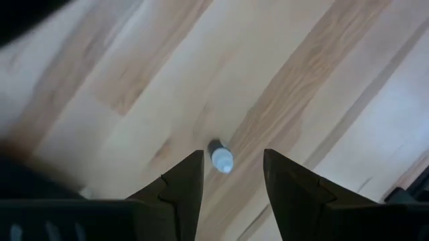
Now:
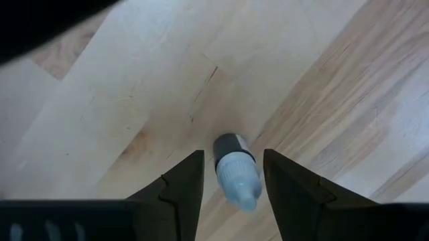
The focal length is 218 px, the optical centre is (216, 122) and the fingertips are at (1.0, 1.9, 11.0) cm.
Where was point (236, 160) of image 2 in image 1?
[220, 152]
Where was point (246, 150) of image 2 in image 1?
[225, 147]
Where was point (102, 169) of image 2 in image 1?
[143, 164]
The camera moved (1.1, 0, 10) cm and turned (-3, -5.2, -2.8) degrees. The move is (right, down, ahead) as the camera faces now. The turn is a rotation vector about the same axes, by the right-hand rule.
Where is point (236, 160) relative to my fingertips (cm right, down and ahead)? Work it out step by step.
In image 1: (220, 152)
Lens distortion: small
Without the rotation = (220, 152) rotated by (3, 5.2, 2.8) degrees = (239, 141)
Shift in y = 141 - 160 = -19 px
Pixels from centre = 141 - 122 = 19 px
Depth = (focal length · move down - pixels from centre · move ahead) / shift = (218 · 0 - 19 · 10) / (-19) = (0 - 190) / (-19) = -190 / (-19) = 10.0 cm
Right of the camera = (x - centre x) · depth / focal length = (236 - 216) · 10.0 / 218 = 0.9 cm
Down from the camera = (y - centre y) · depth / focal length = (160 - 122) · 10.0 / 218 = 1.7 cm
Offset = (right, down, depth) - fingertips = (0.9, 1.7, 10.0) - (1.0, 1.9, 11.0) = (-0.1, -0.2, -1.0) cm
Between the fingers? yes
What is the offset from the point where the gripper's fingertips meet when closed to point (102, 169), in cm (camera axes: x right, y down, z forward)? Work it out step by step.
In image 1: (143, 164)
Lens distortion: small
Without the rotation = (143, 164) rotated by (3, 5.2, 2.8) degrees = (163, 148)
Shift in x = 163 - 102 = 61 px
Pixels from centre = 163 - 216 = -53 px
Depth = (focal length · move right - pixels from centre · move ahead) / shift = (218 · 1.1 - (-53) · 10) / 61 = (239.8 - (-530)) / 61 = 769.8 / 61 = 12.6 cm
Right of the camera = (x - centre x) · depth / focal length = (102 - 216) · 12.6 / 218 = -6.6 cm
Down from the camera = (y - centre y) · depth / focal length = (169 - 122) · 12.6 / 218 = 2.7 cm
Offset = (right, down, depth) - fingertips = (-6.6, 2.7, 12.6) - (1.0, 1.9, 11.0) = (-7.6, 0.8, 1.6) cm
Between the fingers? no
